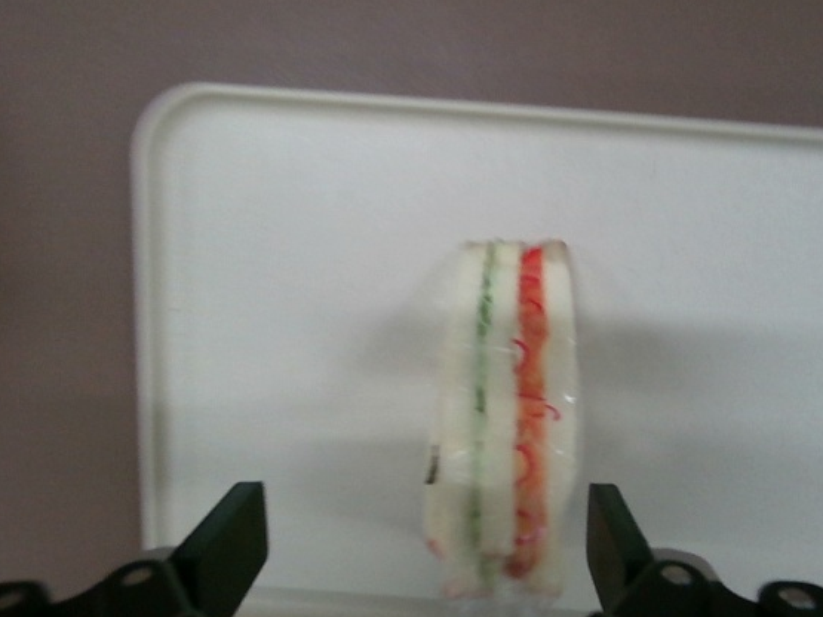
Aligning the TCP with the tray at pixel [294, 243] requires a shift to the left.
The distance from the fingertips to the sandwich at pixel [507, 421] is 61 mm.
The along-axis distance from the fingertips to the tray at pixel [294, 243] works out to 121 mm.
